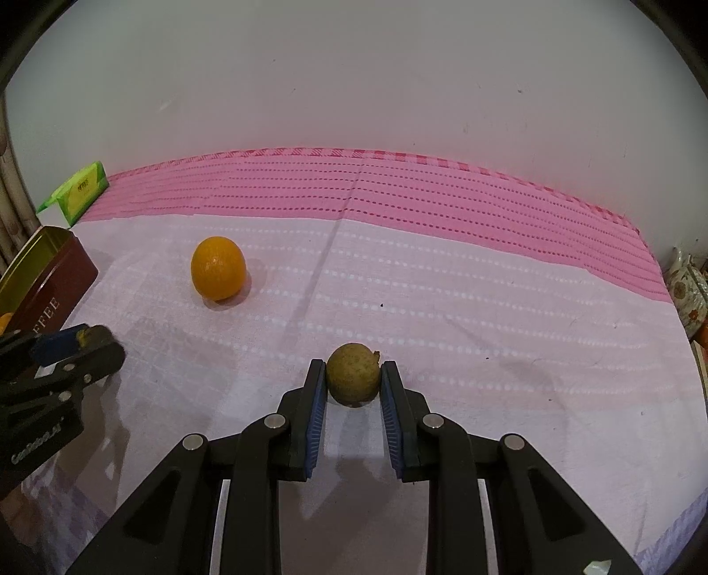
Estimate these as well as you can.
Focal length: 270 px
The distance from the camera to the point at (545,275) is 18 cm.
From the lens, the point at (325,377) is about 11 cm away.
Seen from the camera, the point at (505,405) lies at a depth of 12 cm.
